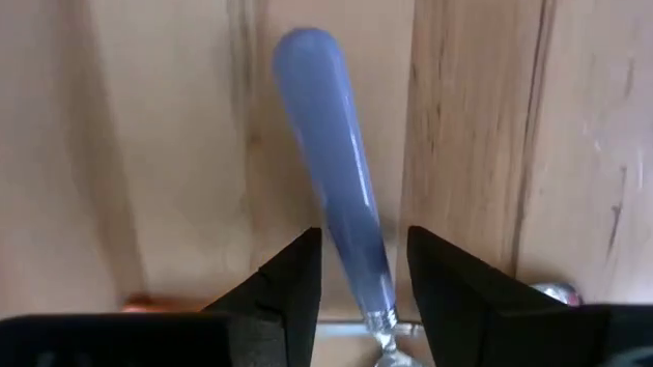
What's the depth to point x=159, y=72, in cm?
approx. 10.3 centimetres
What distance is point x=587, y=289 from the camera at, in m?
approx. 0.126 metres
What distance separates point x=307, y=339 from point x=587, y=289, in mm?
approx. 115 millimetres
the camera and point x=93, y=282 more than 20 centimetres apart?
no
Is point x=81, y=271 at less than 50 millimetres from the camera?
no
